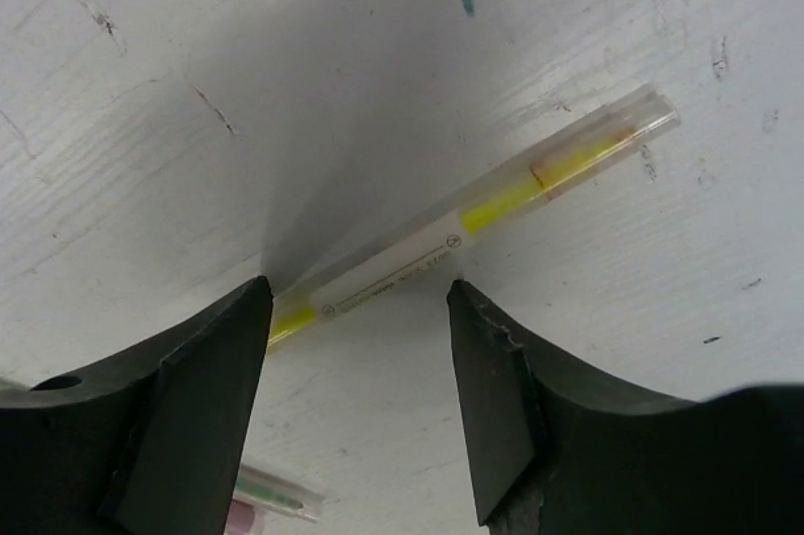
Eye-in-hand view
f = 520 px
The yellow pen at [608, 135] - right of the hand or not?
yes

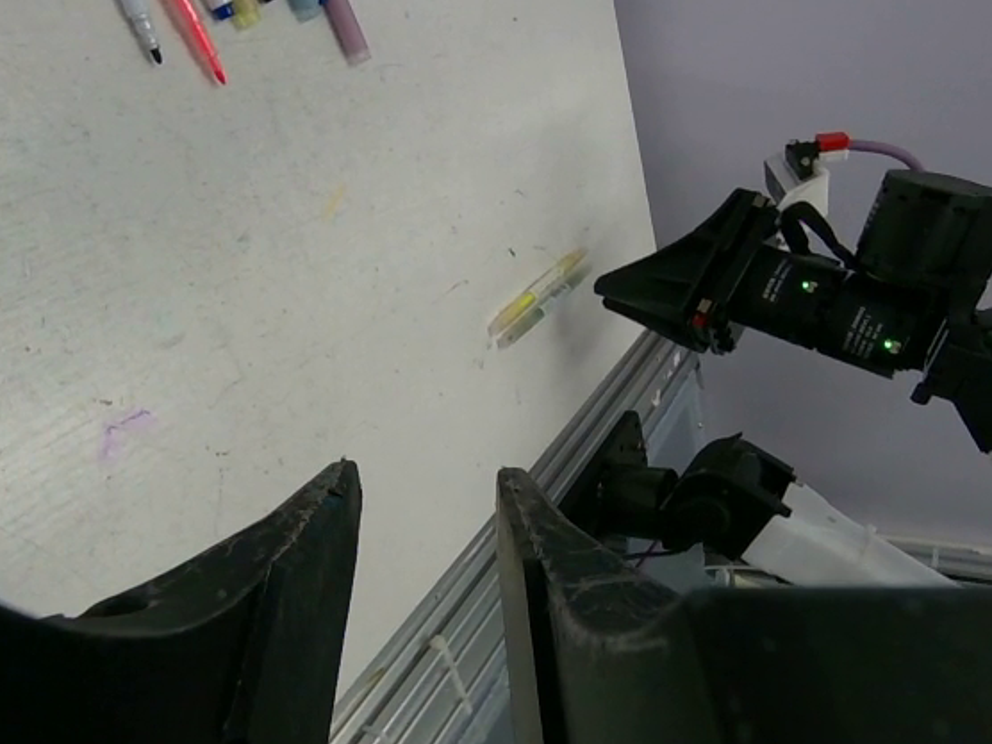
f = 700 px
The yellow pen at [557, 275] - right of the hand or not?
yes

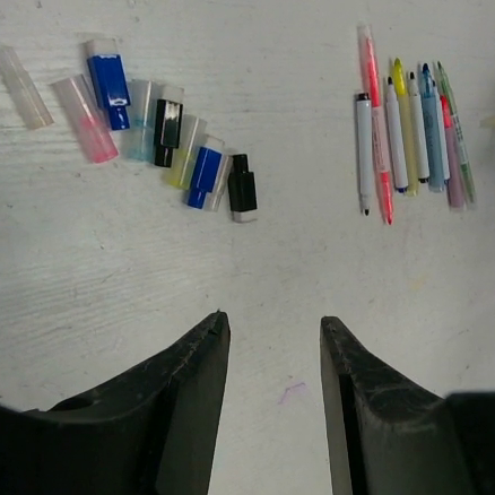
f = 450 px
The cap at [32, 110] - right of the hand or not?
no

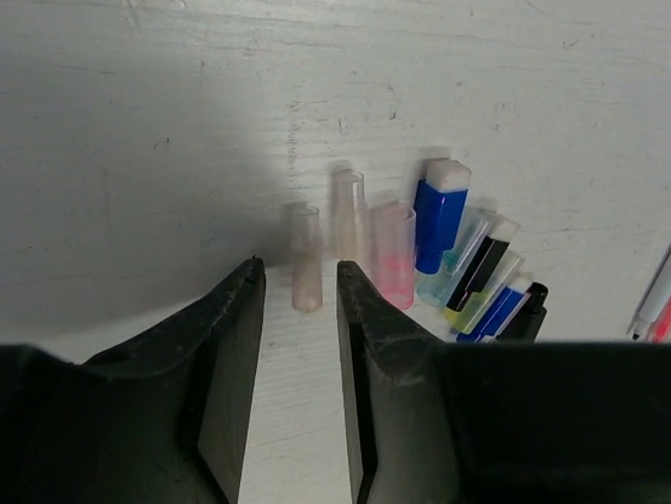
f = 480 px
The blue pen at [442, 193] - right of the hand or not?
yes

